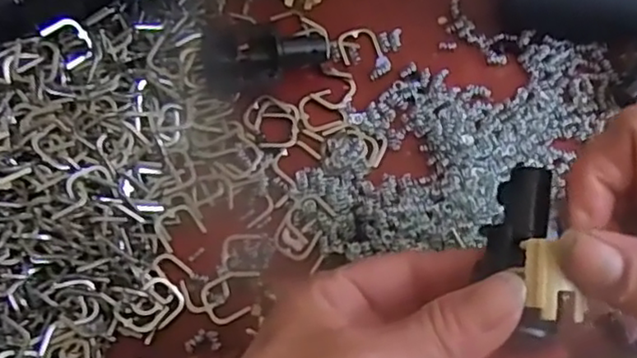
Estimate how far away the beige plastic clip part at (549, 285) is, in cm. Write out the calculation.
Opposite edges: (553, 239), (553, 320)
Physical span ≈ 2.2 cm
Span in pixels = 320 − 239 = 81 px
Focal length ≈ 660 px
Distance from the camera = focal length × physical span / span in pixels = 660 × 2.2 / 81 = 17.9 cm
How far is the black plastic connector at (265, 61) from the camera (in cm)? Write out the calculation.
Opposite edges: (202, 57), (328, 57)
Physical span ≈ 5.6 cm
Span in pixels = 328 − 202 = 126 px
Distance from the camera = focal length × physical span / span in pixels = 660 × 5.6 / 126 = 29.3 cm
